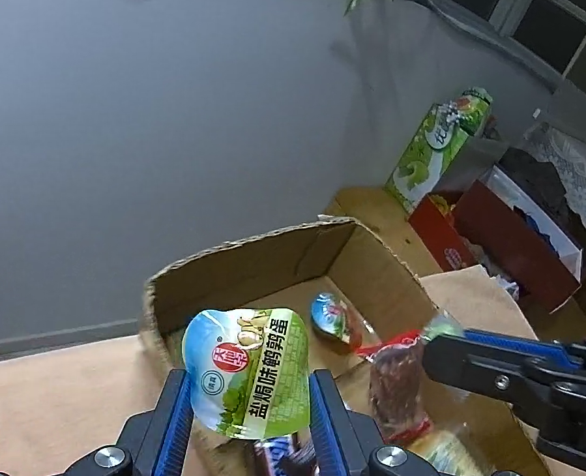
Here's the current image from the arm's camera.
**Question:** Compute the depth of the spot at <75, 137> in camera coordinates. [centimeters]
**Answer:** Around 50.1 cm

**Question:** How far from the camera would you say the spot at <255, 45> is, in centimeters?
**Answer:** Around 53.2 cm

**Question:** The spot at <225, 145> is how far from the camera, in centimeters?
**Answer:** Around 64.8 cm

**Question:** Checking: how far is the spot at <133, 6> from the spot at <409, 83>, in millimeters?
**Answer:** Around 519 mm

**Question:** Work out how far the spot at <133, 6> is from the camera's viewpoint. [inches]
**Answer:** Around 16.1 in

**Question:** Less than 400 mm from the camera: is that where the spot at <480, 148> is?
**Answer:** No

